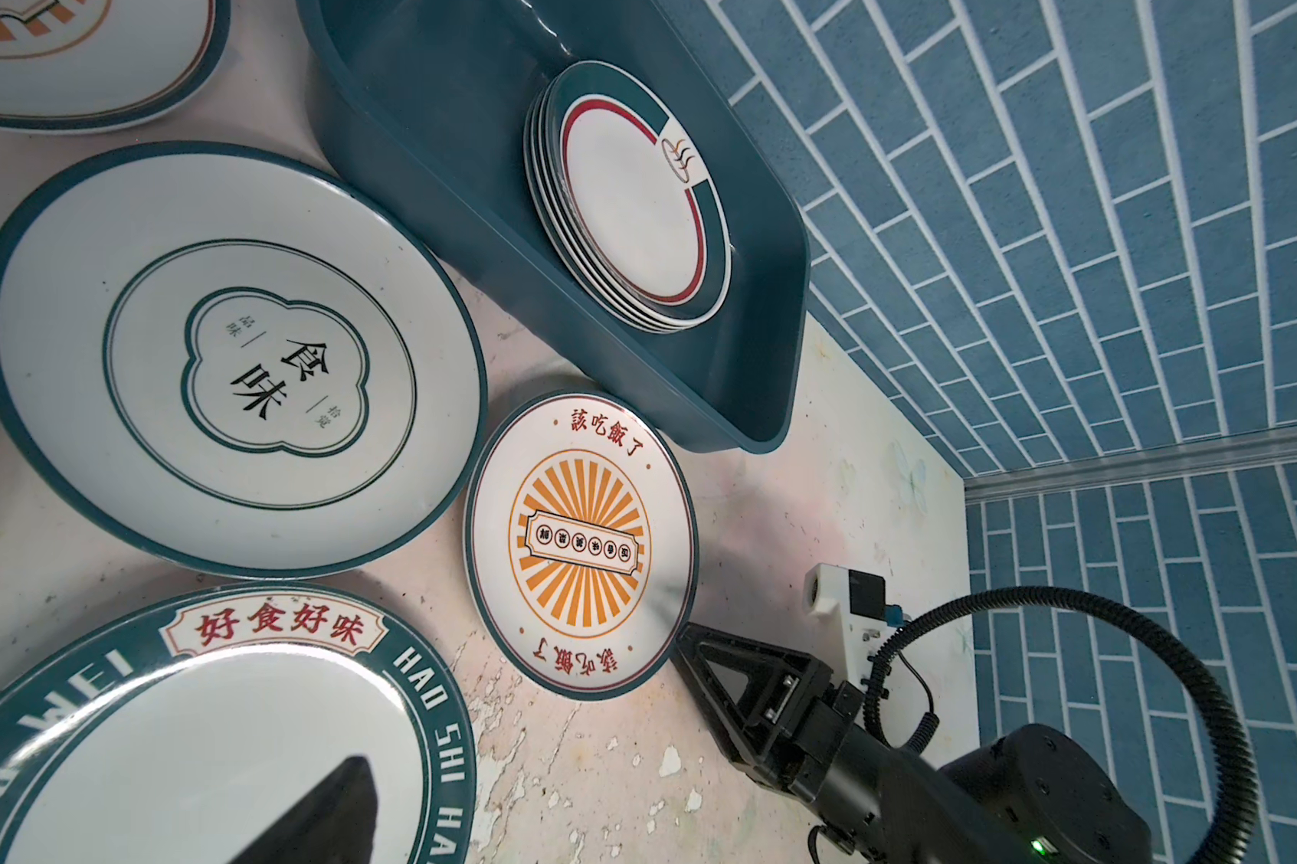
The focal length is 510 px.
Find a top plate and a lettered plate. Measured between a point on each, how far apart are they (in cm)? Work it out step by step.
Top plate: pixel (228, 338), depth ≈ 22.8 cm
Lettered plate: pixel (581, 520), depth ≈ 33.8 cm
Difference across the image ≈ 17.0 cm
Depth difference = 33.8 - 22.8 = 11.0 cm
Total distance = √(difference across the image² + depth difference²) = √(17.0² + 11.0²) = 20.2 cm
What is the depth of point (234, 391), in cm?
22.7
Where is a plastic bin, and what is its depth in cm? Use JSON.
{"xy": [438, 54], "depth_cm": 31.9}
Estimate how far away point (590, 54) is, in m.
0.387
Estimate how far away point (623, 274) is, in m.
0.356
